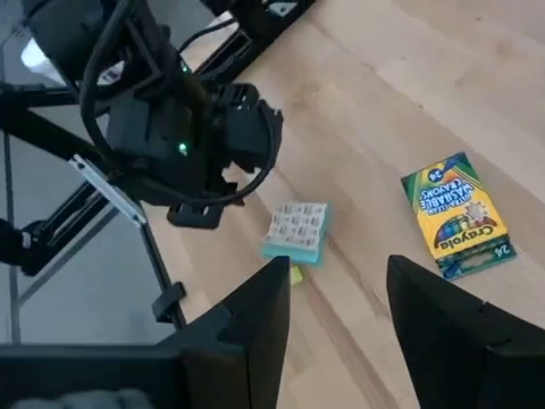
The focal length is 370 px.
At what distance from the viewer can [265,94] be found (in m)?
0.59

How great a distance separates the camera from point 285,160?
52.2 cm

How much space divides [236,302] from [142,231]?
1.934 ft

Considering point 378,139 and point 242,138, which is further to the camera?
point 378,139

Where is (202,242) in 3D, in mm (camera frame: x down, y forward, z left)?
(56, 548, 101)

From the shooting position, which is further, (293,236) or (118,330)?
(118,330)

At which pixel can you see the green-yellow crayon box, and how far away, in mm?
[459,214], 348 mm

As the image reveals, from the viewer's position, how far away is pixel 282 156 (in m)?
0.53

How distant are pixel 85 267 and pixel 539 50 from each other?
2194mm

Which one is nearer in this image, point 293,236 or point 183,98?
point 183,98

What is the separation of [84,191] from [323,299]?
52.8 centimetres

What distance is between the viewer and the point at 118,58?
27.3cm

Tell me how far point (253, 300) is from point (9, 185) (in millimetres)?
3455

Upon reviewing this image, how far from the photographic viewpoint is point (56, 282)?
215.5 centimetres

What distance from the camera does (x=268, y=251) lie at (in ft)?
1.51

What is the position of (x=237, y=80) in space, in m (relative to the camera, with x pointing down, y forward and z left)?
(-0.215, 0.642, 0.058)

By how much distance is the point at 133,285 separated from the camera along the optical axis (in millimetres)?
1815

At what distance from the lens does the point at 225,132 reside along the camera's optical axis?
1.176 feet
